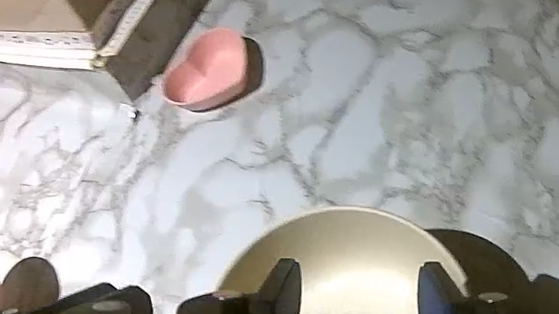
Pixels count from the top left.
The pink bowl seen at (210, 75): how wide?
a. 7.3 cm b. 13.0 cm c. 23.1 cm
a. 7.3 cm
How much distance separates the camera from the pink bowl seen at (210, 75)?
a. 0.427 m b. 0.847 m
a. 0.427 m
